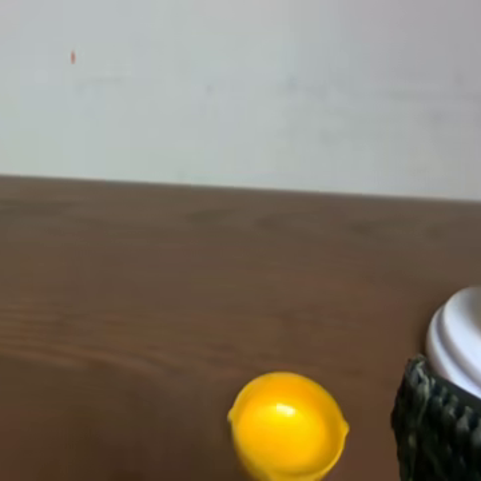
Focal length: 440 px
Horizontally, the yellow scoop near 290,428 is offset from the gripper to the right.
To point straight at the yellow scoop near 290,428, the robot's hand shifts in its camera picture down.
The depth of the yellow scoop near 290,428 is 26.9 cm.
